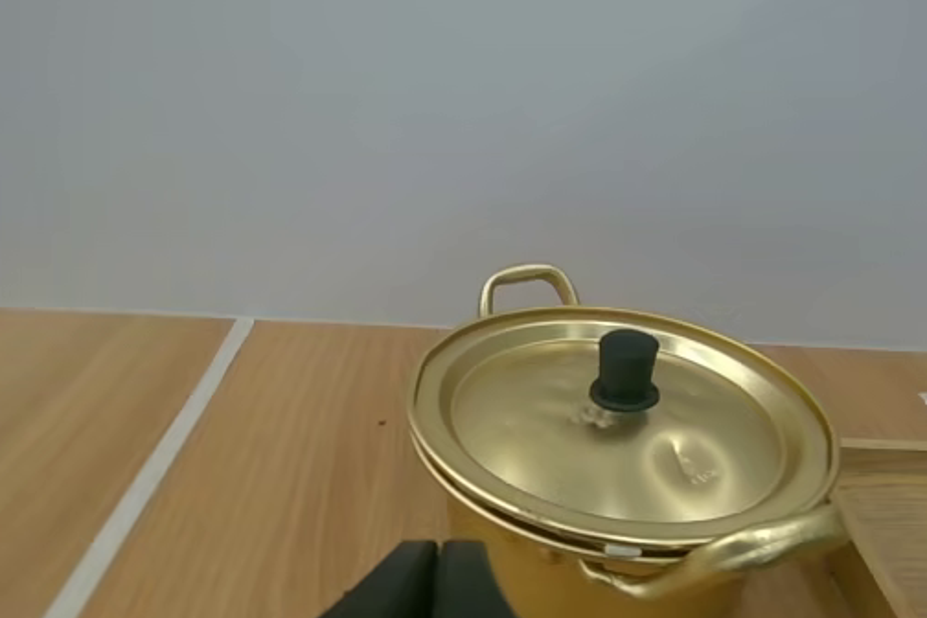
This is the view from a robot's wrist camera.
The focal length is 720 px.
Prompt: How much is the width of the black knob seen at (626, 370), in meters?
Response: 0.020 m

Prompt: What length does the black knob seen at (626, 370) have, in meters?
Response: 0.032 m

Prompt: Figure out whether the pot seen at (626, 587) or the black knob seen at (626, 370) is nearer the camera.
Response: the pot

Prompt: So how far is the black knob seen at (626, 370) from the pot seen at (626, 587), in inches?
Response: 3.3 in

